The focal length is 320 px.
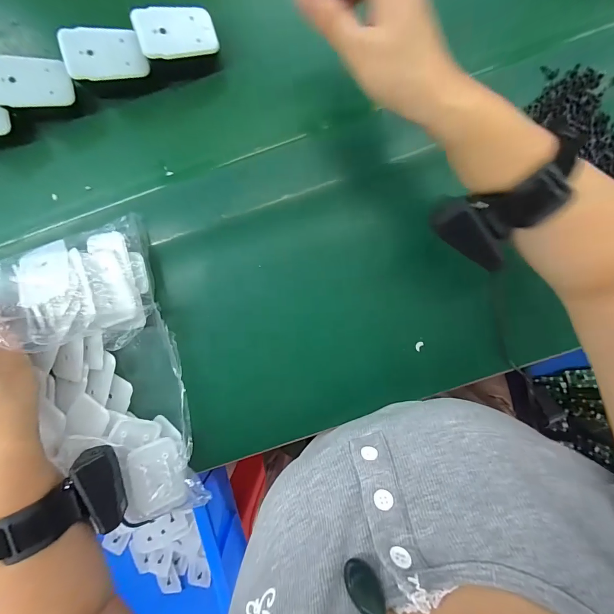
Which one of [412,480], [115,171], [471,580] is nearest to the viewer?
[471,580]

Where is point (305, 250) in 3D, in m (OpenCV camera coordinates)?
(-0.002, -0.066, 0.375)

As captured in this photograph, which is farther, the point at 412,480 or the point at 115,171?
the point at 115,171

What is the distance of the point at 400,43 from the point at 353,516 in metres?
0.291

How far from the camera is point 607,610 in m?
0.124

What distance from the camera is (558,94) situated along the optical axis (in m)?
0.306

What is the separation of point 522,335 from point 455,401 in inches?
5.53

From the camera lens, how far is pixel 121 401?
0.330 metres

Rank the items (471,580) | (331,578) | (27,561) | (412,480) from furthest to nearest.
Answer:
(27,561)
(412,480)
(331,578)
(471,580)

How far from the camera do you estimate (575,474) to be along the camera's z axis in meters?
0.185

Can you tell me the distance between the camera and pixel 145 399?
33.7 centimetres

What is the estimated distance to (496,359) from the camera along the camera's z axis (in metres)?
0.330

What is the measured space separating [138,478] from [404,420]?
0.254 meters

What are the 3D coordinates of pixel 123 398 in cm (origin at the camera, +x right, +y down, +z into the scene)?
(-19.0, 9.5, 33.0)

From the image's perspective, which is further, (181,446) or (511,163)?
(181,446)

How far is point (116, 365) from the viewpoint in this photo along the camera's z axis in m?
0.322

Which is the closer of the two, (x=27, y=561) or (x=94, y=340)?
(x=27, y=561)

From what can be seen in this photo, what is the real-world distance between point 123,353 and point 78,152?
21.8 cm

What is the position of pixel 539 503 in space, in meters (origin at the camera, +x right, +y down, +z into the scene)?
(0.121, 0.102, 0.165)

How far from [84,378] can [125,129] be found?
26.3 cm

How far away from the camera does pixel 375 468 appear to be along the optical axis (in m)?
0.209

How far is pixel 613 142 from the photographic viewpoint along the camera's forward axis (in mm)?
304

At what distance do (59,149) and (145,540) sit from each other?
0.645 meters
